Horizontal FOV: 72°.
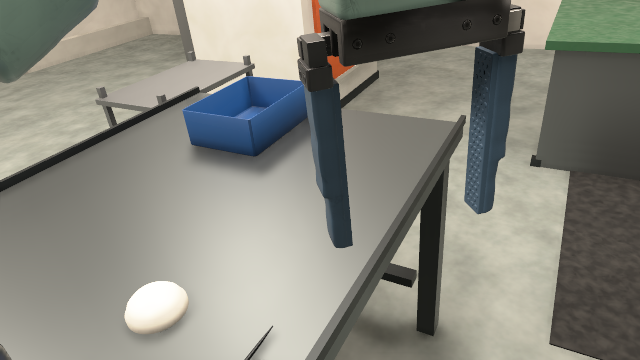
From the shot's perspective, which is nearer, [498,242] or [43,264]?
[43,264]

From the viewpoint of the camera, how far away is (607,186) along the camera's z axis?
2.52 meters

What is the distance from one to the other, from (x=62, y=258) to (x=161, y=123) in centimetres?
74.2

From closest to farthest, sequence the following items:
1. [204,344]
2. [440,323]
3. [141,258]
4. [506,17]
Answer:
[506,17], [204,344], [141,258], [440,323]

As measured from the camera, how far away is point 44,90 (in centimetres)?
523.4

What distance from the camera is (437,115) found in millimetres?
3613

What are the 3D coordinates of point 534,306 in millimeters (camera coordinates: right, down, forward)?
(889, 524, 1837)

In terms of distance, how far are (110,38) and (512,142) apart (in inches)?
250.98

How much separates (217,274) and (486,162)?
71.4 cm

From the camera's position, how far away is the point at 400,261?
84.41 inches

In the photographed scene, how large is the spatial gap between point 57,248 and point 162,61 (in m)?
5.47

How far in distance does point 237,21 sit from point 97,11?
15.754 ft

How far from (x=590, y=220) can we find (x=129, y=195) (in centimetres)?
219.6

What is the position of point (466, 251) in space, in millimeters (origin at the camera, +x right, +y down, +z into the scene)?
(715, 349, 2165)

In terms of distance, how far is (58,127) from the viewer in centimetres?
412.8

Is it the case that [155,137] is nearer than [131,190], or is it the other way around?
[131,190]

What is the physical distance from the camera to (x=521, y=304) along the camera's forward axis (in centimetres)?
185.2

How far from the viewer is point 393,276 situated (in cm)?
170.2

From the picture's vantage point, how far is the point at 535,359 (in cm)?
162.6

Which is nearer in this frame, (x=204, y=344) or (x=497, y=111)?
(x=497, y=111)

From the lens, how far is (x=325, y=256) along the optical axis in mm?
893

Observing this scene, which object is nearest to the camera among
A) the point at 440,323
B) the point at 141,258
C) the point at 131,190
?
the point at 141,258

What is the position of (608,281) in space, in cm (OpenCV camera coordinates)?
(124.2, 43.7, 191.0)
